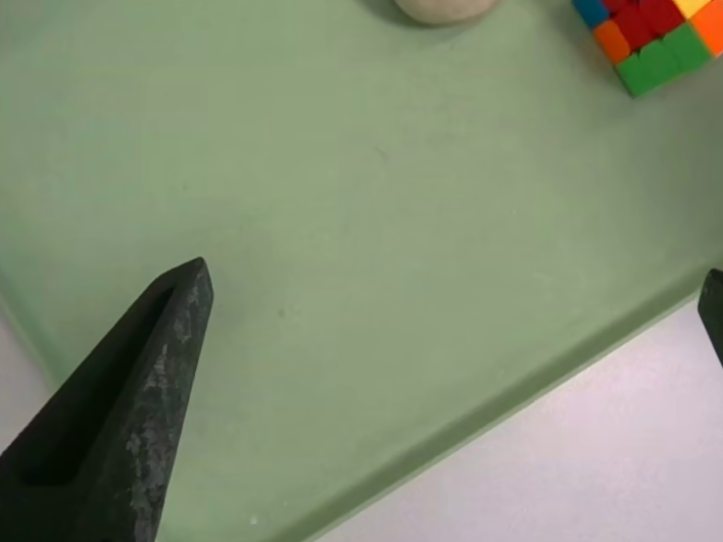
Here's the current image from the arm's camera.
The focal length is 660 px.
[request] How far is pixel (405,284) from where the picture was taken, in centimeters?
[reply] Roughly 28.5 centimeters
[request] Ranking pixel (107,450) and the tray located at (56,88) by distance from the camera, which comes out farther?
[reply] The tray located at (56,88)
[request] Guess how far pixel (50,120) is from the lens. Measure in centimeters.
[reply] Roughly 27.0 centimeters
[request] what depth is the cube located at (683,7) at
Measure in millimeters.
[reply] Roughly 247 millimeters
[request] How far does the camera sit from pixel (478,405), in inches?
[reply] Roughly 11.3 inches
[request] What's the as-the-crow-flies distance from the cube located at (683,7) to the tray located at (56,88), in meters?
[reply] Roughly 0.245 meters
